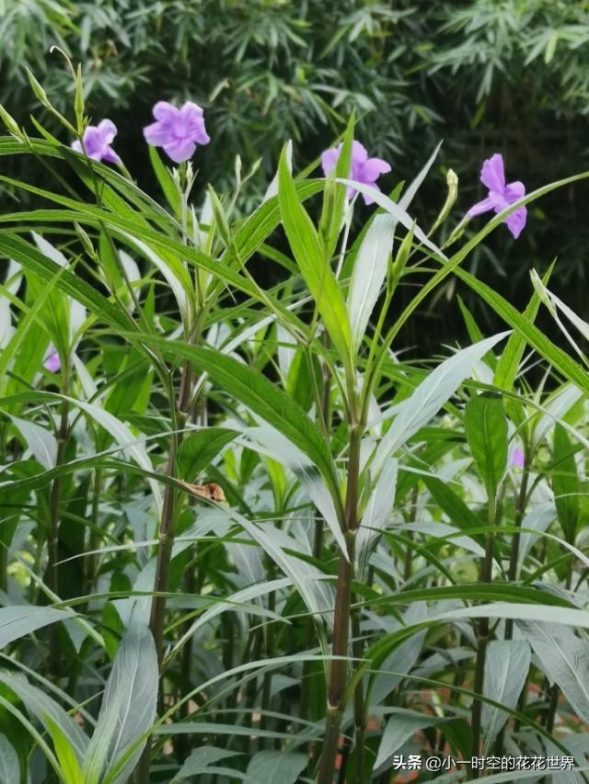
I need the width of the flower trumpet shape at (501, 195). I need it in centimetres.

4.8 cm or so.

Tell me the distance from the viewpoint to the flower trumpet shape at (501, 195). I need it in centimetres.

Roughly 87.4 cm from the viewpoint.

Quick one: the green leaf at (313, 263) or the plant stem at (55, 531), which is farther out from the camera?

That's the plant stem.

